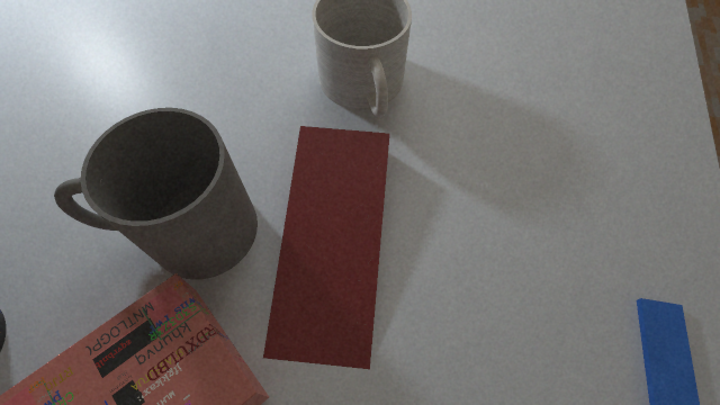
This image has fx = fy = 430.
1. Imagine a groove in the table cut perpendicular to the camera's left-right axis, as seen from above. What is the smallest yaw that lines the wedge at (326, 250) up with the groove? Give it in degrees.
5°
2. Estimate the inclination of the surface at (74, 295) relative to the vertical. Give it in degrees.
90°
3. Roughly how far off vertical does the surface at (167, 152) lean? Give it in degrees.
0°
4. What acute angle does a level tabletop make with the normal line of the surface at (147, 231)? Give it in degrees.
1°
